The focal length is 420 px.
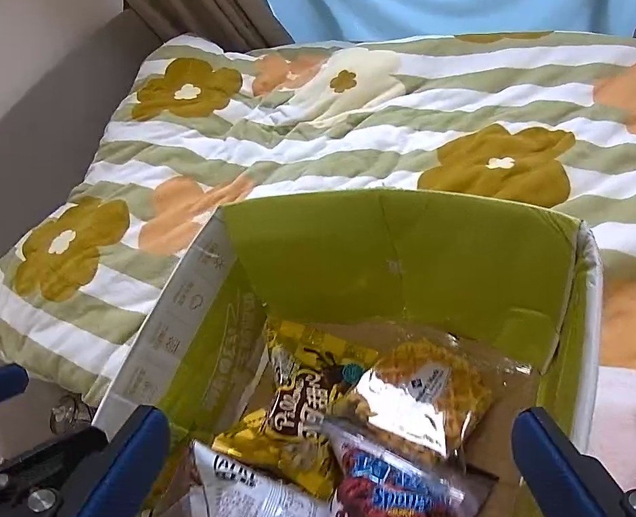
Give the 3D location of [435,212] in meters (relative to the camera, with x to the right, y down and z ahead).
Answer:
(0.066, -0.027, 0.227)

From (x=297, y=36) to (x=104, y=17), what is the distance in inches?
26.32

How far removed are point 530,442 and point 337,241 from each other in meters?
0.196

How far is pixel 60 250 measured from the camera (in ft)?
2.571

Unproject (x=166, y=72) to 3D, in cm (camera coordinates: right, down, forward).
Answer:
(-43.2, -53.2, 103.8)

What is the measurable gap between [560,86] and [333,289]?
692 millimetres

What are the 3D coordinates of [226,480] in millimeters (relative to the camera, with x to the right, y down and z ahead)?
(-56, 130, 217)

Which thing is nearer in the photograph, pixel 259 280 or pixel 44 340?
pixel 259 280

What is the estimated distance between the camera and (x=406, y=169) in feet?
2.261

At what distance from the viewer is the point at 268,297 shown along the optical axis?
13.26 inches

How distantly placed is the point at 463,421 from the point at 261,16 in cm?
130.4

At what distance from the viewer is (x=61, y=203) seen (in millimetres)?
1002

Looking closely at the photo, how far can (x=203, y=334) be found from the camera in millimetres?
301

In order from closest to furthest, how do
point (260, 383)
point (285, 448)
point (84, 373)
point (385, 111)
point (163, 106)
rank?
point (285, 448) < point (260, 383) < point (84, 373) < point (385, 111) < point (163, 106)

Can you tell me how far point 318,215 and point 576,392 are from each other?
184 mm

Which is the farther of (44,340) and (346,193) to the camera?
(44,340)

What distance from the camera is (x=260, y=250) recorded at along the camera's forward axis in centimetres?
30.2

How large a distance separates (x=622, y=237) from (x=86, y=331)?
87.7 cm

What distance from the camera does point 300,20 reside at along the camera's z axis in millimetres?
1234

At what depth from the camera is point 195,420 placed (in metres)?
0.292

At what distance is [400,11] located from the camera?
3.624 feet

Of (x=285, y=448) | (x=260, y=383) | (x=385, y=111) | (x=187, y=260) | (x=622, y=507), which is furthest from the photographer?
(x=385, y=111)

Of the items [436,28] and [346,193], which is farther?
[436,28]
